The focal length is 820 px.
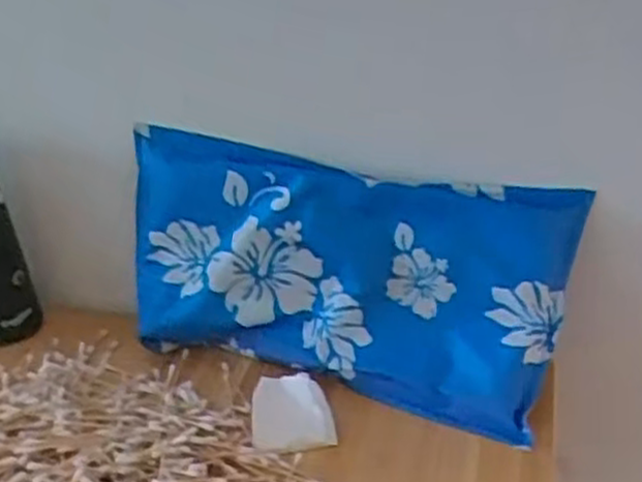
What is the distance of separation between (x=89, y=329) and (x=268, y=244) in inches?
9.44

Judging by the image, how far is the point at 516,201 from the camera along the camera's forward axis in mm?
594

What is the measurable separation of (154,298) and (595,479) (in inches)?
17.83

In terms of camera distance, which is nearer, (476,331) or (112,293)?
(476,331)

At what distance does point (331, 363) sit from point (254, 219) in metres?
0.13

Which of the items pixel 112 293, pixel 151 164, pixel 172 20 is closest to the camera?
pixel 172 20

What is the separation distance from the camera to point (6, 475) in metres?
0.58

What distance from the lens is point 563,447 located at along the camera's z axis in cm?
77.2

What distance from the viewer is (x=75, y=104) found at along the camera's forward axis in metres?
0.69

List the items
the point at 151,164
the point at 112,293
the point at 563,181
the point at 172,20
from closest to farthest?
the point at 172,20 → the point at 563,181 → the point at 151,164 → the point at 112,293

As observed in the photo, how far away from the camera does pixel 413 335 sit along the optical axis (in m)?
0.64

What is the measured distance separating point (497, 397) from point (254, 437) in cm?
18.7

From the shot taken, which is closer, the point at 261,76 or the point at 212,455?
the point at 261,76

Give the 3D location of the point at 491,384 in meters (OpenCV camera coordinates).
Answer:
(0.129, 0.108, 0.612)

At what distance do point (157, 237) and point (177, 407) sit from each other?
0.15 meters

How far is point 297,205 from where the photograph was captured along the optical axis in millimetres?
630

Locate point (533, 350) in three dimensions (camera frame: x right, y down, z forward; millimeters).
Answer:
(160, 82, 606)

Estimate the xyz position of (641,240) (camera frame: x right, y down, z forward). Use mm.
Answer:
(249, 0, 625)

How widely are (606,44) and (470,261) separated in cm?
22.6

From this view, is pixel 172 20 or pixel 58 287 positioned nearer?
pixel 172 20

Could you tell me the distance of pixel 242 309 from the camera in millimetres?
679

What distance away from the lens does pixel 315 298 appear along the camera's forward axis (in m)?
0.66

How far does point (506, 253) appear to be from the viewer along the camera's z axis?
60.6cm
